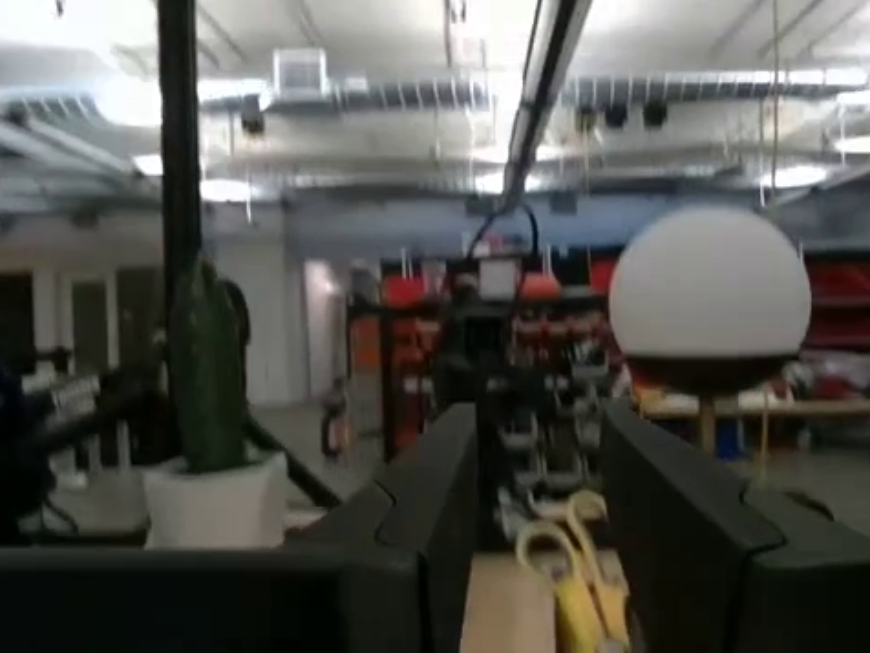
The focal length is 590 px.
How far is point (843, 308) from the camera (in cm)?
418.6
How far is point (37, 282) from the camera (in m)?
4.969
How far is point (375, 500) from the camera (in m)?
0.068
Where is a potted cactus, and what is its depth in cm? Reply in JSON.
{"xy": [216, 489], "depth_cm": 59.1}
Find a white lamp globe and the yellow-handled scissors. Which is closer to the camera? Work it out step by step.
White lamp globe: pixel (708, 289), depth: about 55.4 cm
Yellow-handled scissors: pixel (591, 599), depth: about 38.3 cm
Depths: 38.3 < 55.4
Closer to the camera: yellow-handled scissors
